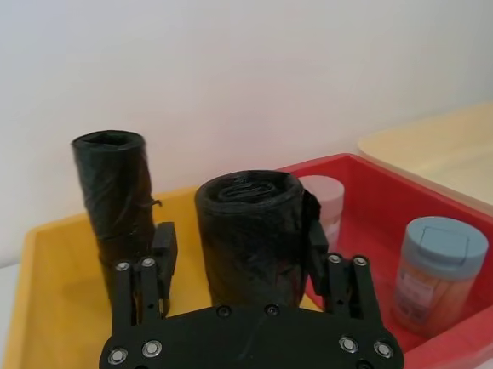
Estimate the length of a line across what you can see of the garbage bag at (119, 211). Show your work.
Real size ~ 4.4 cm
Opposite edges: (89, 218), (152, 205)
Apparent size = sqrt((152 - 89)**2 + (218 - 205)**2) = 64 px
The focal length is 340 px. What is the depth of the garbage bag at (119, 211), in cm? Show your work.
Distance from the camera = focal length * real size / apparent size = 340 * 4.4 / 64 = 23.4 cm
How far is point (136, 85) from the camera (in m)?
0.35
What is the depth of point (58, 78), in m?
0.31
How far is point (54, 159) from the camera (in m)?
0.34
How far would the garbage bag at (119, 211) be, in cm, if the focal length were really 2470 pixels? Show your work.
Distance from the camera = focal length * real size / apparent size = 2470 * 4.4 / 64 = 169.8 cm
